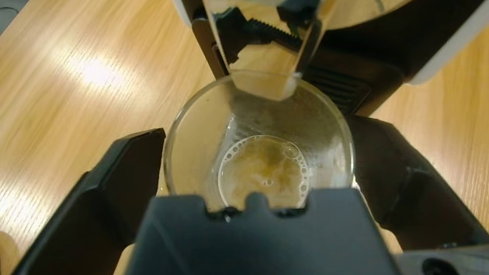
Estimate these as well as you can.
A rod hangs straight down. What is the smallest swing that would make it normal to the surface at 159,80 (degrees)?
0
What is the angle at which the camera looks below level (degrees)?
69
